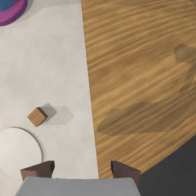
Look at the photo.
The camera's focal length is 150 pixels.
Input: How far sideways, vertically and forward or back is the block @ (x=37, y=117) from the tool tip? (Unit: inches) Positive means right and up and forward.
Output: -2.9, +1.7, +2.6
Input: Sideways, where's the coaster @ (x=16, y=151) compared to the fingertips? (Unit: inches) Use signs: + is right.
Output: -5.0
Input: How much farther forward along the tool axis is the coaster @ (x=16, y=151) than the fingertips? (Unit: inches)
Output: 2.9
